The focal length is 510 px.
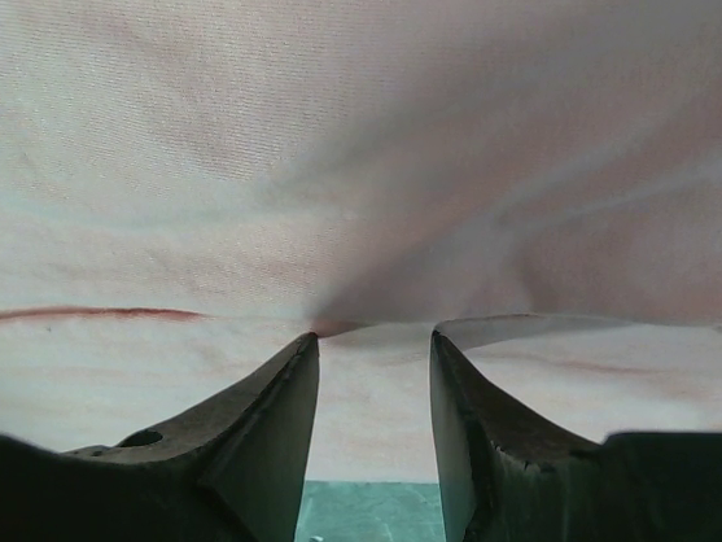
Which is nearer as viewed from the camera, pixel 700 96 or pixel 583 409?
pixel 700 96

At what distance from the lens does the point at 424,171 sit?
113 mm

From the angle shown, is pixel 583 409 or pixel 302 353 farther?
pixel 583 409

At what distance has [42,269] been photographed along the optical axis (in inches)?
6.74

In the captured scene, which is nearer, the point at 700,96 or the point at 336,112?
the point at 700,96

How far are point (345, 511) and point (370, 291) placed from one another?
165mm

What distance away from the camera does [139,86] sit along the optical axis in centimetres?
11.7

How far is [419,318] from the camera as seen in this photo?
144 mm

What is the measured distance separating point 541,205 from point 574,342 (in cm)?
4.9

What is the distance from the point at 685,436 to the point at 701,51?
80 mm

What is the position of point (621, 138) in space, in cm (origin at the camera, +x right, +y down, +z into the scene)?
(5.0, -2.5, 9.5)

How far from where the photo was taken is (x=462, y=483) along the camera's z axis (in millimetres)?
79

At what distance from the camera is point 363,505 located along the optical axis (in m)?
0.247

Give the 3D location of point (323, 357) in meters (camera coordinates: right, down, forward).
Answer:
(-0.012, 0.029, 0.170)

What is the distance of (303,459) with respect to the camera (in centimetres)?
12.7

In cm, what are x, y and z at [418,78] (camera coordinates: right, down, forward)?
(1.1, -3.8, 10.0)

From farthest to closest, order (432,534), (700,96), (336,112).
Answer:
(432,534)
(336,112)
(700,96)

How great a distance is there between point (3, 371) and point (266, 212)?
6.86 inches

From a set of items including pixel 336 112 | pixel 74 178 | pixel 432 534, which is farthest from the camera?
pixel 432 534

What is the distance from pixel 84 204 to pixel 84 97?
3.4 cm

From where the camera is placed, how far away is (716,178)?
99 mm

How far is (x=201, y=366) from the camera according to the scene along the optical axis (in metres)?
0.192
